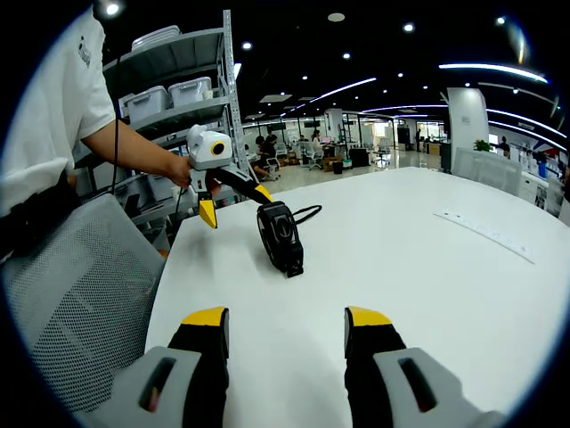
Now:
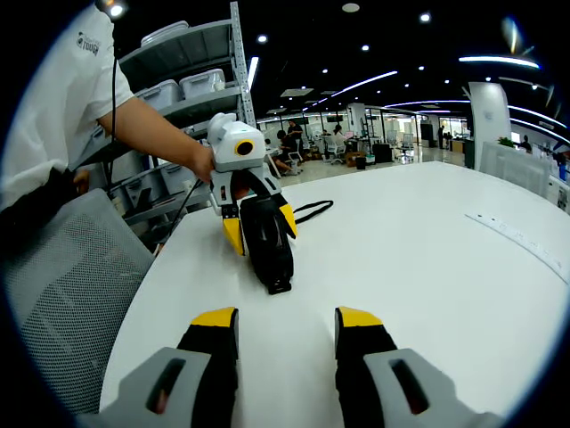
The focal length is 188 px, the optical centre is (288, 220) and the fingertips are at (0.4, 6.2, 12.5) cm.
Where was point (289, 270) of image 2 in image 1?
[301, 259]
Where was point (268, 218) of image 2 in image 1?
[285, 219]
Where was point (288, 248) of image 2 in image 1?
[298, 241]
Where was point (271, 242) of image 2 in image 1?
[288, 238]
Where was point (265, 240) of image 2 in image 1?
[285, 236]
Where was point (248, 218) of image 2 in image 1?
[267, 219]
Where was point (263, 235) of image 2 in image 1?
[284, 233]
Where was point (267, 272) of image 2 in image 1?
[285, 262]
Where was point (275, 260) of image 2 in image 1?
[290, 252]
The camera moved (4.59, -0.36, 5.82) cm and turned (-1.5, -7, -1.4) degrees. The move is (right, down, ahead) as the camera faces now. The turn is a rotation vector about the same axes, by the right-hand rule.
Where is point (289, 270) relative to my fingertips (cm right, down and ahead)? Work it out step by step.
Same point in image 1: (301, 259)
Lens distortion: small
Without the rotation = (301, 259) rotated by (1.5, 7, 1.4) degrees = (323, 255)
Disparity in x = 323 - 289 = 34 px
Pixels from centre = 323 - 288 = 35 px
Depth = (focal length × move right - pixels from centre × move ahead) / disparity = (188 × 4.59 - 35 × 5.82) / 34 = (862.92 - 203.7) / 34 = 659.22 / 34 = 19.4 cm
Right of the camera ≈ 0.2 cm
Down from the camera ≈ 5.3 cm
Offset = (right, down, depth) - fingertips = (0.2, 5.3, 19.4) - (0.4, 6.2, 12.5) = (-0.2, -0.9, 6.9) cm
Between the fingers? no
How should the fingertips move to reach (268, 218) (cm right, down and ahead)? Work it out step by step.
Same point in image 1: (285, 219)
Lens distortion: small
Without the rotation = (285, 219) rotated by (1.5, 7, 1.4) degrees = (308, 214)
Disparity in x = 308 - 268 = 40 px
Pixels from centre = 308 - 288 = 20 px
Depth = (focal length × move right - pixels from centre × move ahead) / disparity = (188 × 4.59 - 20 × 5.82) / 40 = (862.92 - 116.4) / 40 = 746.52 / 40 = 18.7 cm
Right of the camera = (x - centre x) × depth / focal length = (268 - 288) × 18.7 / 188 = -2.0 cm
Down from the camera = (y - centre y) × depth / focal length = (218 - 220) × 18.7 / 188 = -0.2 cm
Offset = (right, down, depth) - fingertips = (-2.0, -0.2, 18.7) - (0.4, 6.2, 12.5) = (-2.4, -6.4, 6.2) cm
Between the fingers? no
